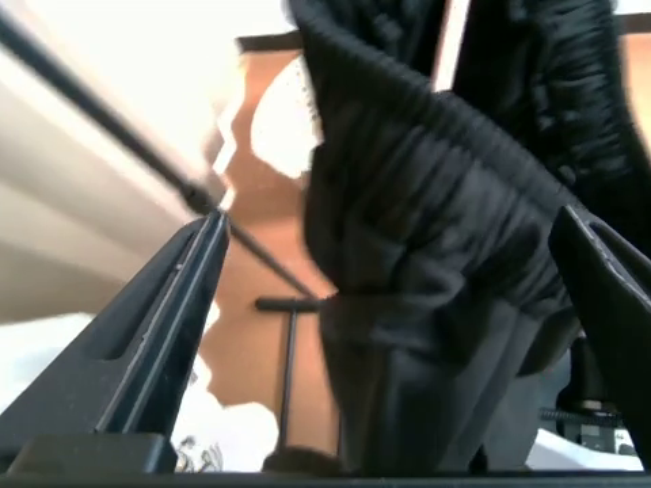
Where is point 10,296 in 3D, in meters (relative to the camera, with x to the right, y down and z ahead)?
(-0.513, 0.085, 0.753)

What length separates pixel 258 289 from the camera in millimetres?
1372

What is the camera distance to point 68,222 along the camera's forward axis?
0.846 meters

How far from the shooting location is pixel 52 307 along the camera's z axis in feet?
2.737

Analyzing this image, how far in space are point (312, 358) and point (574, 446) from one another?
68.7 centimetres

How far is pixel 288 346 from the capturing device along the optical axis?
1.302 metres

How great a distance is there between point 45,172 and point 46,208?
0.062m

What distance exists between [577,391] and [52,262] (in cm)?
108.2

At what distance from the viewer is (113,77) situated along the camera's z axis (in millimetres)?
879

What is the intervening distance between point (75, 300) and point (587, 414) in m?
1.075

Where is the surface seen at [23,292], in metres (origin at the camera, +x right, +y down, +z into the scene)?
(-0.507, 0.081, 0.777)

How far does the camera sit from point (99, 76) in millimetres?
848

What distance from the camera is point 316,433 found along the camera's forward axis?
1219mm

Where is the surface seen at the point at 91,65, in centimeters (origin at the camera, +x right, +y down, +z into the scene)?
(-42.3, -32.5, 82.8)

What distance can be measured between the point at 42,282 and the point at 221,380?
63.8 centimetres

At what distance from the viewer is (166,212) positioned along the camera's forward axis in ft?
3.616

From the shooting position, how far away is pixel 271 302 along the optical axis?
135.2 cm
